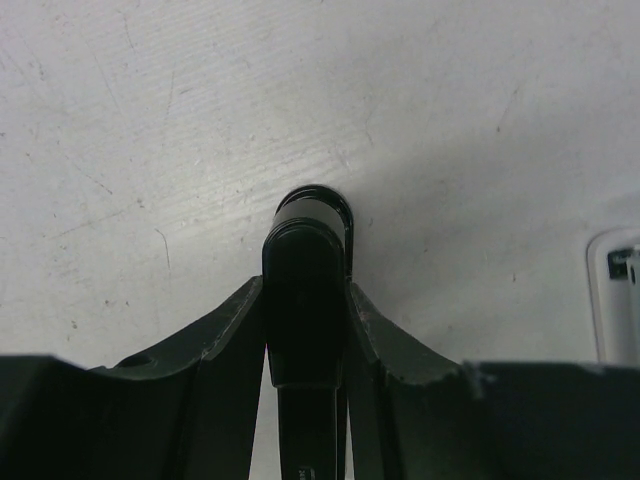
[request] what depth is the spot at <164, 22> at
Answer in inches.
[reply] Approx. 7 in.
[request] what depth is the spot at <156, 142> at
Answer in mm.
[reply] Approx. 192 mm.
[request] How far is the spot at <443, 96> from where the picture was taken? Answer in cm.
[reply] Approx. 18 cm.
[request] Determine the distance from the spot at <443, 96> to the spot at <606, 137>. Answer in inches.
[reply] Approx. 3 in.
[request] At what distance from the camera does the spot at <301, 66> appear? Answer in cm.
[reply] Approx. 18 cm.
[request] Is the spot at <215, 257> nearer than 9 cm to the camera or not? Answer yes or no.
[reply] No.
